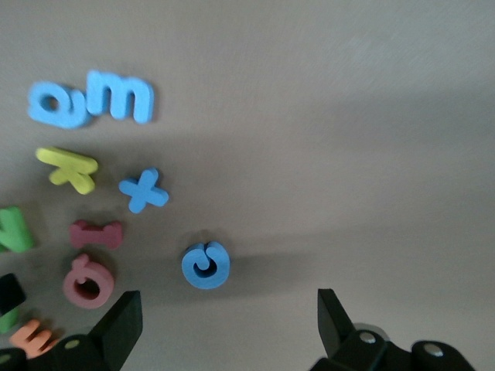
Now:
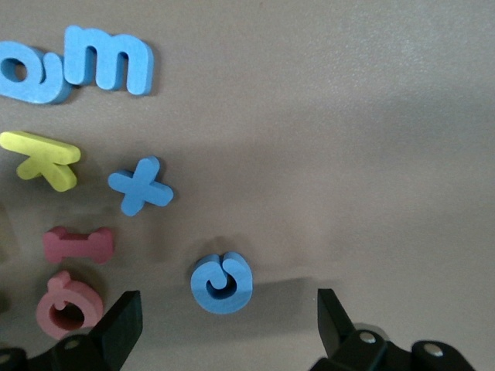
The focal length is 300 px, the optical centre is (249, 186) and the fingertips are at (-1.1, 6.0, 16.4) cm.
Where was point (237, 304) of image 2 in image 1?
[217, 281]
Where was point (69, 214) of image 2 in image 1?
[89, 210]
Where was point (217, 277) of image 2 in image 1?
[202, 261]
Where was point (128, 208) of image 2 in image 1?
[133, 207]
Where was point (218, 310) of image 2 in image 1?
[203, 286]
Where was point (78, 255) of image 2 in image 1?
[95, 242]
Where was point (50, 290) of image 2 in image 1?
[74, 268]
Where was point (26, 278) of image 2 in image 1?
[55, 259]
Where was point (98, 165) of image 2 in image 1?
[111, 173]
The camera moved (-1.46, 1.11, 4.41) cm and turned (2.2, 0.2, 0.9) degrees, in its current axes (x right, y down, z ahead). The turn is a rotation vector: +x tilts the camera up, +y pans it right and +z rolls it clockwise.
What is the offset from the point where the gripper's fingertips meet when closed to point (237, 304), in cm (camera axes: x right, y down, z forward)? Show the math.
Match in image 1: (217, 281)
Lens distortion: small
Without the rotation = (217, 281) rotated by (-2.2, -0.2, -0.9) degrees = (217, 294)
Parallax in x = 217 - 237 = -20 px
Pixels from centre = 217 - 249 = -32 px
Depth = (focal length × move right - pixels from centre × move ahead) / parallax = (300 × (-1.46) - (-32) × 4.41) / (-20) = (-438 - (-141.12)) / (-20) = -296.88 / (-20) = 14.8 cm
Right of the camera = (x - centre x) × depth / focal length = (237 - 249) × 14.8 / 300 = -0.6 cm
Down from the camera = (y - centre y) × depth / focal length = (304 - 186) × 14.8 / 300 = 5.8 cm
Offset = (right, down, depth) - fingertips = (-0.6, 5.8, 14.8) - (-1.1, 6.0, 16.4) = (0.5, -0.2, -1.6) cm
Would closing now pinch that exact spot? yes
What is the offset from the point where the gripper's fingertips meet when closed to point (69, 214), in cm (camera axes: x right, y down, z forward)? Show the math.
Match in image 1: (89, 210)
Lens distortion: small
Without the rotation = (89, 210) rotated by (-2.2, -0.2, -0.9) degrees = (88, 224)
Parallax in x = 88 - 69 = 19 px
Pixels from centre = 88 - 249 = -161 px
Depth = (focal length × move right - pixels from centre × move ahead) / parallax = (300 × (-1.46) - (-161) × 4.41) / 19 = (-438 - (-710.01)) / 19 = 272.01 / 19 = 14.3 cm
Right of the camera = (x - centre x) × depth / focal length = (69 - 249) × 14.3 / 300 = -8.6 cm
Down from the camera = (y - centre y) × depth / focal length = (214 - 186) × 14.3 / 300 = 1.3 cm
Offset = (right, down, depth) - fingertips = (-8.6, 1.3, 14.3) - (-1.1, 6.0, 16.4) = (-7.5, -4.7, -2.1) cm
Would closing now pinch that exact spot? no
